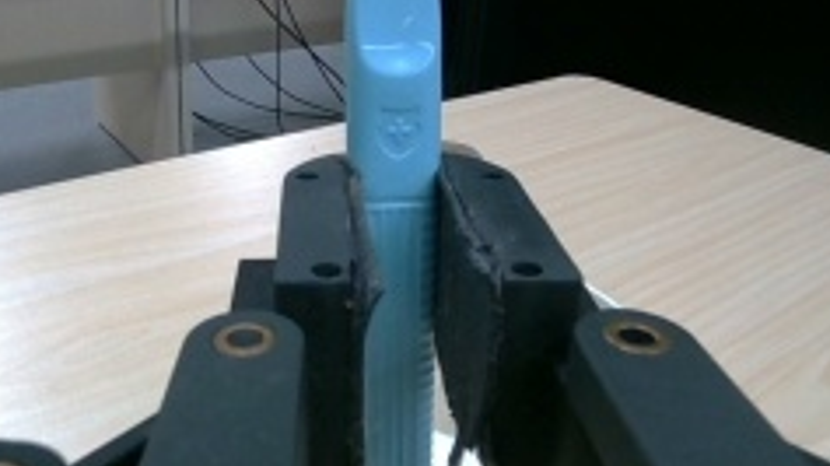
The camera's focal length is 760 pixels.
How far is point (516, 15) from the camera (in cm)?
142.3
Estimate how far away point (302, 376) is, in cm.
6.6
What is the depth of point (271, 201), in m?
0.45
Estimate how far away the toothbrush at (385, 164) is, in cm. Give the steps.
Actual size ≈ 1.0 cm
Endpoints: (355, 164), (436, 164)
Size in the image = 436 − 355 = 81 px
Depth = focal length × actual size ÷ size in the image = 760 × 1.0 ÷ 81 = 9.4 cm
